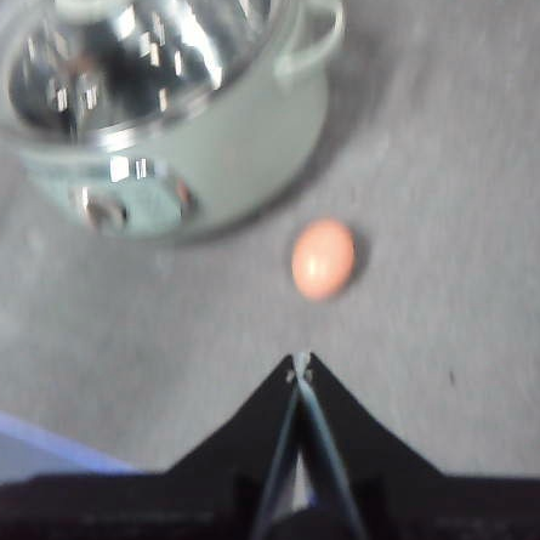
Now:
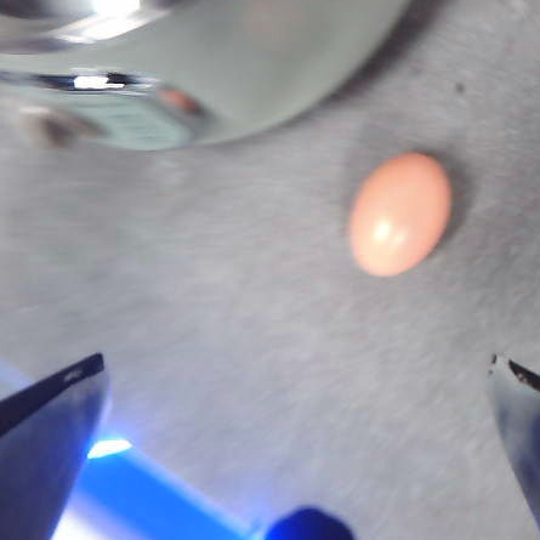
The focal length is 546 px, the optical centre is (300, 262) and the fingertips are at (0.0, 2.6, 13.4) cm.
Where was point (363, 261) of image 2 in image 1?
[303, 292]
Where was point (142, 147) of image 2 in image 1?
[149, 231]
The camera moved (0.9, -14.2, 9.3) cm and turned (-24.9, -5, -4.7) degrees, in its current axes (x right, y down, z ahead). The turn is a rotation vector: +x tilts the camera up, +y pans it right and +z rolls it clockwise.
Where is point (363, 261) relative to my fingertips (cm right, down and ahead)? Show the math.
Same point in image 1: (303, 292)
Lens distortion: small
With the camera's turn undone = (303, 292) rotated by (24.9, 5, 4.7) degrees = (361, 46)
Shift in y = 46 − 261 = -215 px
Pixels from centre = 46 − 262 = -216 px
Depth = (focal length × move down − pixels from centre × move ahead) / shift = (546 × (-14.2) − (-216) × 9.3) / (-215) = (-7753.2 − (-2008.8)) / (-215) = -5744.4 / (-215) = 26.7 cm
Right of the camera = (x − centre x) × depth / focal length = (363 − 300) × 26.7 / 546 = 3.1 cm
Down from the camera = (y − centre y) × depth / focal length = (261 − 262) × 26.7 / 546 = 0.0 cm
Offset = (right, down, depth) − fingertips = (3.1, 0.0, 26.7) − (0.0, 2.6, 13.4) = (3.1, -2.6, 13.3) cm
Between the fingers? no
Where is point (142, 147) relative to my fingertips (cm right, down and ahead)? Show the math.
Same point in image 1: (149, 231)
Lens distortion: small
With the camera's turn undone = (149, 231) rotated by (24.9, 5, 4.7) degrees = (197, -39)
Shift in y = -39 − 147 = -186 px
Pixels from centre = -39 − 262 = -301 px
Depth = (focal length × move down − pixels from centre × move ahead) / shift = (546 × (-14.2) − (-301) × 9.3) / (-186) = (-7753.2 − (-2799.3)) / (-186) = -4953.9 / (-186) = 26.6 cm
Right of the camera = (x − centre x) × depth / focal length = (142 − 300) × 26.6 / 546 = -7.7 cm
Down from the camera = (y − centre y) × depth / focal length = (147 − 262) × 26.6 / 546 = -5.6 cm
Offset = (right, down, depth) − fingertips = (-7.7, -5.6, 26.6) − (0.0, 2.6, 13.4) = (-7.7, -8.2, 13.2) cm
Between the fingers? no
